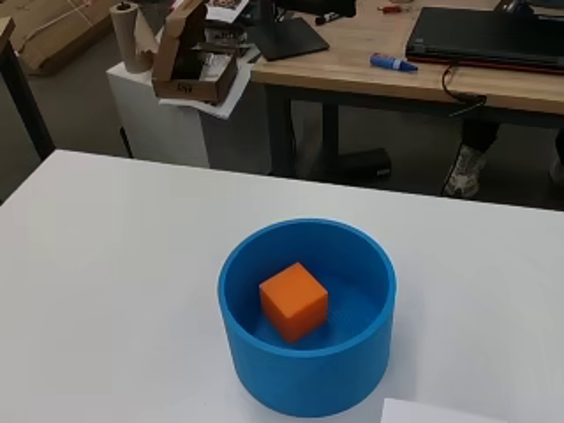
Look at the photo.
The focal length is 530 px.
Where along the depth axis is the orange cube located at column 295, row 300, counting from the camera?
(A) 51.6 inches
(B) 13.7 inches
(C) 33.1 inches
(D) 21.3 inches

D

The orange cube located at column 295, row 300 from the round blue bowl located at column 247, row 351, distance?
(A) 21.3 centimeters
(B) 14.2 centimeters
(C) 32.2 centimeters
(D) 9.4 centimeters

D

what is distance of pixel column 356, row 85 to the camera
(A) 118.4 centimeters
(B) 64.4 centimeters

A

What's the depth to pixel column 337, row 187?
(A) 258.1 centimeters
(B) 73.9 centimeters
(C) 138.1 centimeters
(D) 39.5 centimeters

B

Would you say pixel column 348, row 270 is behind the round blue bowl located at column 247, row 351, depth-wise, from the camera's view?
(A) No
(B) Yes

B

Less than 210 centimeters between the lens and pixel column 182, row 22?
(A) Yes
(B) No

A

